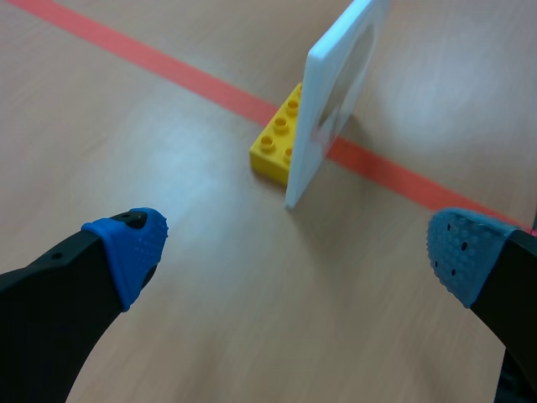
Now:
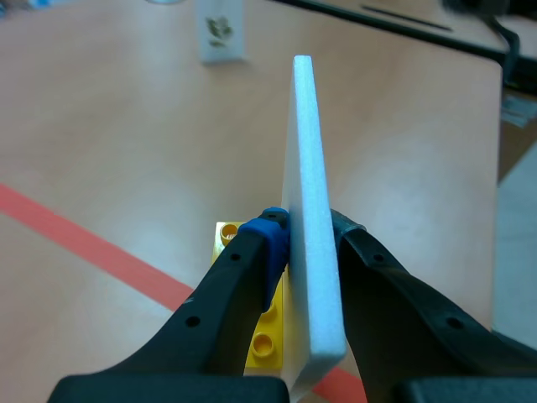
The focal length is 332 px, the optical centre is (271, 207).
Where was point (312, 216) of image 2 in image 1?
moved
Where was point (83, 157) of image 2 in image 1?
out of view
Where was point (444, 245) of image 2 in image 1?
[501, 72]
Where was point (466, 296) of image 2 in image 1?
[520, 119]
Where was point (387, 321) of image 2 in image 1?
on the gripper
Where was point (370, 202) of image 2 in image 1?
[422, 29]
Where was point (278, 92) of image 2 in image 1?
out of view
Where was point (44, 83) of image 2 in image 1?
out of view
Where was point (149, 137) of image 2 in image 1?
out of view
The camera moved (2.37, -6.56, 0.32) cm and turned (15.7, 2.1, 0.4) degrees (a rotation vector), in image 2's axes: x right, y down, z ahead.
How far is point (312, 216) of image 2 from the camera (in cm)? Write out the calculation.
Match in image 1: it moved, so can't triangulate
Depth by eye ≈ 8.4 cm
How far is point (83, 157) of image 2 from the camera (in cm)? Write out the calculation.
Match in image 1: out of view, so can't triangulate
Depth by eye ≈ 31.5 cm
